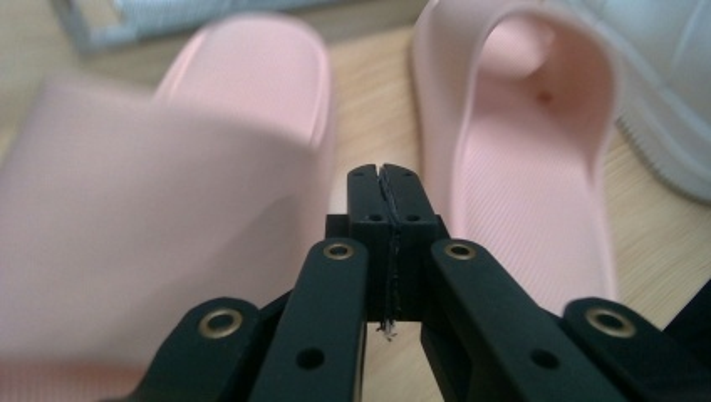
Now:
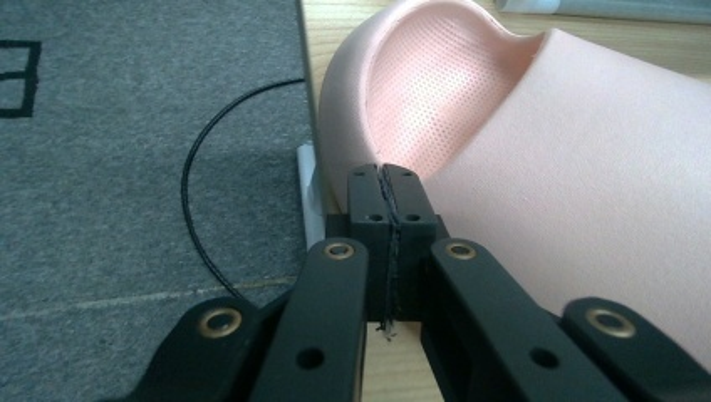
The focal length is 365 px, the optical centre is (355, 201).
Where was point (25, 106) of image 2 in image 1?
out of view
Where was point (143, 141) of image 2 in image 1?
out of view
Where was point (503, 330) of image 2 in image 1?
on the gripper
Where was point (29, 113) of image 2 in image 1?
out of view
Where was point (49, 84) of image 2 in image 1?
out of view
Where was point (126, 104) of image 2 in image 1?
out of view
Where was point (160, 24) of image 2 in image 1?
out of view
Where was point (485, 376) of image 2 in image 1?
on the gripper
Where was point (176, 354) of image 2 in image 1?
on the gripper
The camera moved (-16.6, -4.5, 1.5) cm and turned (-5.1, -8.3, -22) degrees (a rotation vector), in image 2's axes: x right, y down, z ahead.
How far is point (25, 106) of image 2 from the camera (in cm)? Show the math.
In image 1: out of view, so can't triangulate
Depth by eye ≈ 78.1 cm
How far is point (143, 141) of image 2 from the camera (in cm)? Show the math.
In image 1: out of view, so can't triangulate
Depth by eye ≈ 80.8 cm
